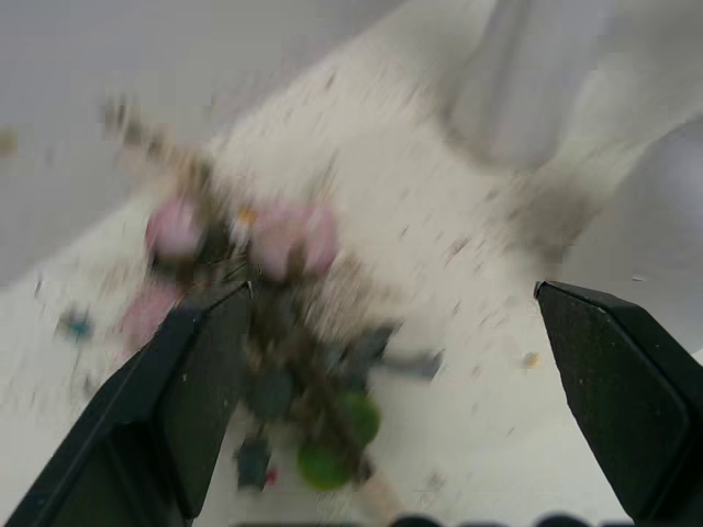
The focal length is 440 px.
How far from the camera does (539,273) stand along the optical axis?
250mm

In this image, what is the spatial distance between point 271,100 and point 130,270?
166mm

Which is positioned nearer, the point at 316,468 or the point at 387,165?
the point at 316,468

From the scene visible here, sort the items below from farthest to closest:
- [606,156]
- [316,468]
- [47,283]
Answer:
1. [606,156]
2. [47,283]
3. [316,468]

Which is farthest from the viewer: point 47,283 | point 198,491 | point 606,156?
point 606,156

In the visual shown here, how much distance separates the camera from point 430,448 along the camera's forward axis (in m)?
0.202

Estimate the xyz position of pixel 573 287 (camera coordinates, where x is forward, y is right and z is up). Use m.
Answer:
(0.096, 0.050, -0.005)

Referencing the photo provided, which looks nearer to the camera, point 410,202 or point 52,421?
point 52,421

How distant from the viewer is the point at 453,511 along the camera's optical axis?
0.620 feet

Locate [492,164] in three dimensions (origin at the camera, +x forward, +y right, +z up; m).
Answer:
(0.278, 0.091, 0.066)

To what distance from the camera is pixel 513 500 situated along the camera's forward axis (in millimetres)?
190

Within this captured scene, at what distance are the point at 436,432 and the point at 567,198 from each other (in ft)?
0.570

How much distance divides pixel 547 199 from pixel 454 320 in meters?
0.110

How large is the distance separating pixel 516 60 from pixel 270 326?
18.6cm

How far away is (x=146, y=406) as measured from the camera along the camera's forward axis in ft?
0.198

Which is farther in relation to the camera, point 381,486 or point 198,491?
point 381,486

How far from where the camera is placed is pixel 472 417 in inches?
8.25

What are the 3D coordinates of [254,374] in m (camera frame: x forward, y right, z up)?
(0.185, -0.042, -0.046)

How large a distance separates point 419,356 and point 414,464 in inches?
2.07

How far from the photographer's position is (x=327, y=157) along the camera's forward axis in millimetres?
298

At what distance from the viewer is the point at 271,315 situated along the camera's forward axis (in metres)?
0.193

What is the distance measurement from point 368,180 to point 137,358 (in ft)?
0.763

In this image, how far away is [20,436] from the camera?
0.207 metres
